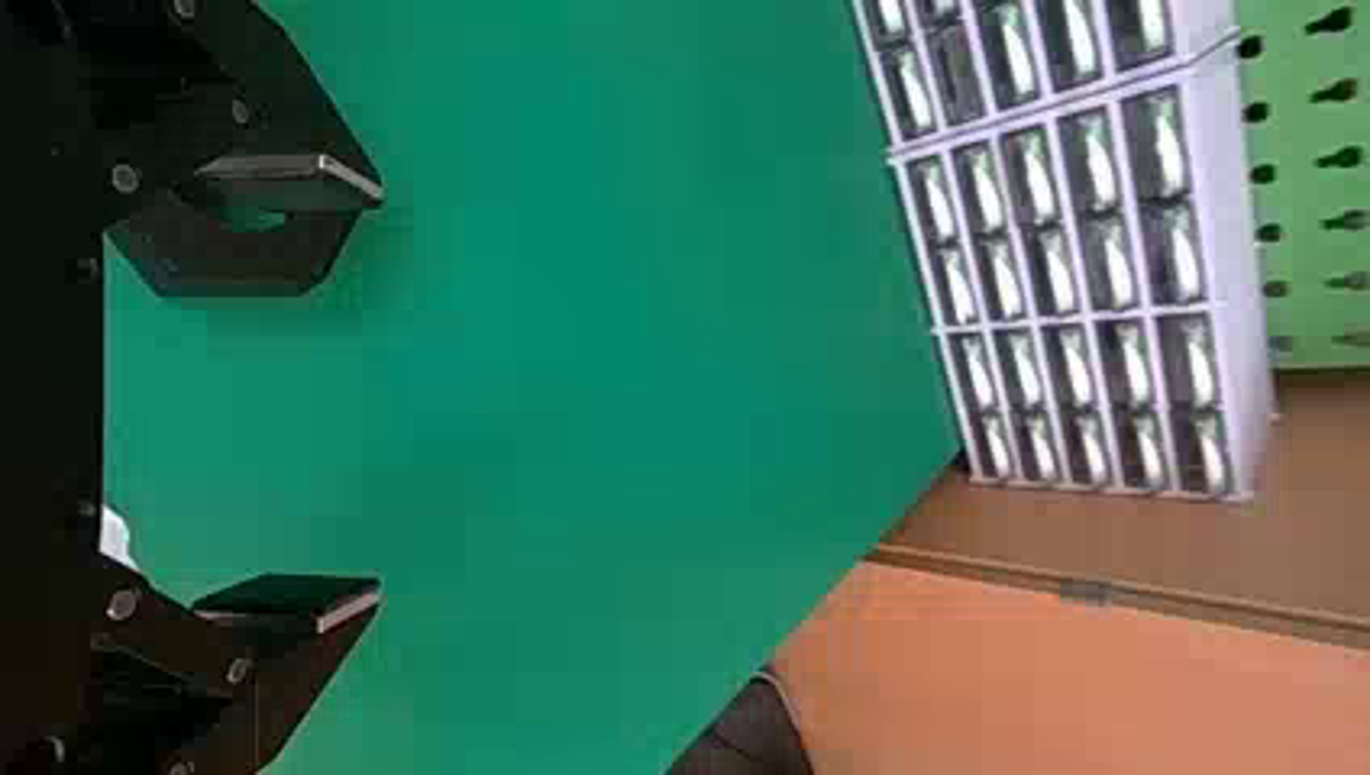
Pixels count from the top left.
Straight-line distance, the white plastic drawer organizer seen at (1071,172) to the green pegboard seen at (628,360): 36 centimetres.
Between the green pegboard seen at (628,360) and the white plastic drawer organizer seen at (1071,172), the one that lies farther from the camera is the white plastic drawer organizer.
